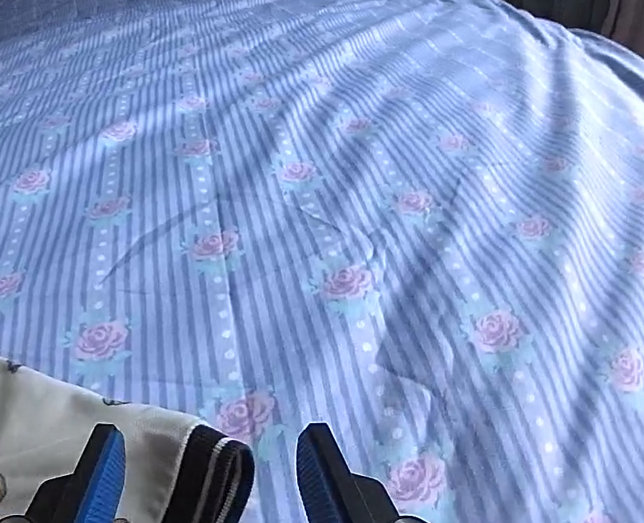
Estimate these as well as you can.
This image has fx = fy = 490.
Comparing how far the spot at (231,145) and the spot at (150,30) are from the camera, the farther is the spot at (150,30).
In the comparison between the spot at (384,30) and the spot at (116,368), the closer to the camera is the spot at (116,368).
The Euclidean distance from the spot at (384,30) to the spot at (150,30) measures 29.7 cm.
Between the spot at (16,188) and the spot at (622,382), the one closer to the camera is the spot at (622,382).
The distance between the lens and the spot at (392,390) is 17.0 cm.
